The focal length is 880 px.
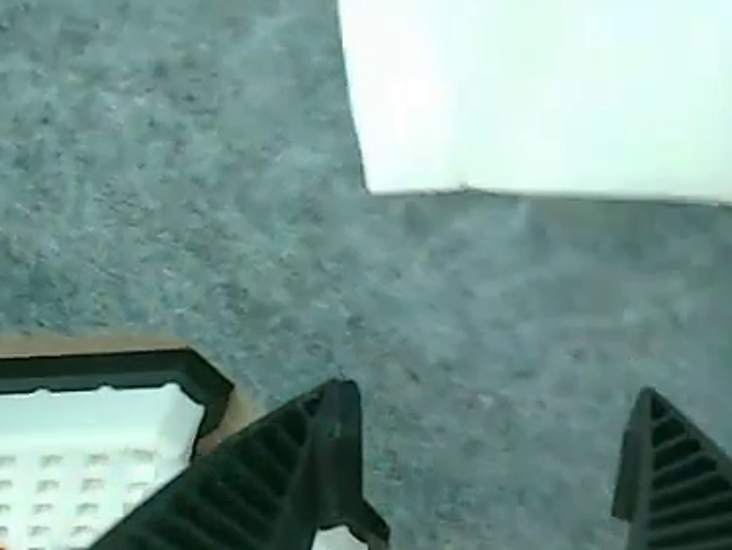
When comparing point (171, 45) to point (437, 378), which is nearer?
point (171, 45)

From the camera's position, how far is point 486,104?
148 mm

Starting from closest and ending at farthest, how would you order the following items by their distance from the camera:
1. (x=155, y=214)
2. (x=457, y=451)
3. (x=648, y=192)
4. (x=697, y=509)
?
(x=697, y=509)
(x=648, y=192)
(x=155, y=214)
(x=457, y=451)

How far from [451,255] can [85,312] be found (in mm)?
80

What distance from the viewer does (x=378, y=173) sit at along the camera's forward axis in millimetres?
159

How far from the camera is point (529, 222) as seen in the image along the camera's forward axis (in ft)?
0.522

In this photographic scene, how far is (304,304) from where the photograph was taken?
0.179 m

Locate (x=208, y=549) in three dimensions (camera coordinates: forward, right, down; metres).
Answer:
(0.097, -0.017, 0.030)

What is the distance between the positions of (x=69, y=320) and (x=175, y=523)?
0.103 meters

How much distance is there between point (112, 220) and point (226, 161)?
1.12 inches

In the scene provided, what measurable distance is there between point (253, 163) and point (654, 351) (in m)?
0.085

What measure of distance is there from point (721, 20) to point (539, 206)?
4.3 centimetres

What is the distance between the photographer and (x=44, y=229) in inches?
7.09

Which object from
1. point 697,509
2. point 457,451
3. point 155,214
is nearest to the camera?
point 697,509

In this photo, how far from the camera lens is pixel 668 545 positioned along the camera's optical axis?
9.4cm

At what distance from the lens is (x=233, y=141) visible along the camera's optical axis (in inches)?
6.33

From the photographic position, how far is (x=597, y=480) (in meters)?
0.193

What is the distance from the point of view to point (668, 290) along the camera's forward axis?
162 mm

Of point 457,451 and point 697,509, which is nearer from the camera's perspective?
point 697,509

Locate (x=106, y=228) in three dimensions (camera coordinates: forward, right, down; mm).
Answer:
(177, -51, -9)

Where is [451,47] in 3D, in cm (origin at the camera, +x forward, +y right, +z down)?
(14.3, 1.4, -3.7)

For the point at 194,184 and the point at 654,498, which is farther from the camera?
the point at 194,184

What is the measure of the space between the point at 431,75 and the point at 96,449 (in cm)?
10.7
